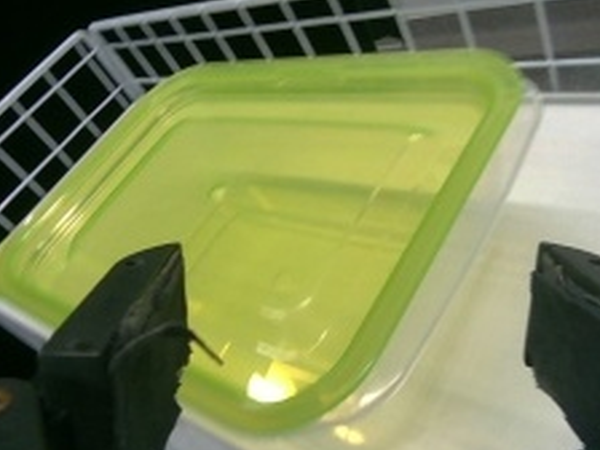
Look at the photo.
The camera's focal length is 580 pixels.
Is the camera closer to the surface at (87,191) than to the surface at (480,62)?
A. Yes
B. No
B.
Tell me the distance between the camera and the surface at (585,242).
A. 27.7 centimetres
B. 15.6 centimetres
B.
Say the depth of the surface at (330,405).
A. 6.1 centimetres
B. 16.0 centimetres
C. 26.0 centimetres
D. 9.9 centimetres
D.
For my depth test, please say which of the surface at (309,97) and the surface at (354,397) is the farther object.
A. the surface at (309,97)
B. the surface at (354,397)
A.
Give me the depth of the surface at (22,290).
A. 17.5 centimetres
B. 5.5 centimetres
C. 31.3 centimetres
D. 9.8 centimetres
A.
